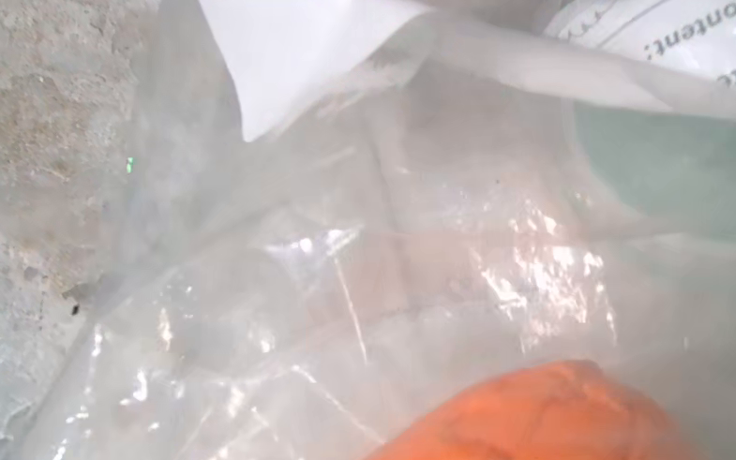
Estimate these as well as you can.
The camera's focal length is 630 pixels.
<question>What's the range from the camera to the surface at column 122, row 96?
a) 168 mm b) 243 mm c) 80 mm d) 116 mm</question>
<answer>b)</answer>
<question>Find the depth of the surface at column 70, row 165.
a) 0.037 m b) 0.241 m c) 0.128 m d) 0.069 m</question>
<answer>b)</answer>
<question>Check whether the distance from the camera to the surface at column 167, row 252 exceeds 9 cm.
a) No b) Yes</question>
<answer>b)</answer>
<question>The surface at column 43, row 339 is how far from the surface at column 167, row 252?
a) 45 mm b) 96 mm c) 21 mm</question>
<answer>a)</answer>
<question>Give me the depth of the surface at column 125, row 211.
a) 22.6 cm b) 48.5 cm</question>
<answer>a)</answer>
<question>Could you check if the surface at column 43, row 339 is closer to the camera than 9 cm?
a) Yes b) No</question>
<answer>b)</answer>
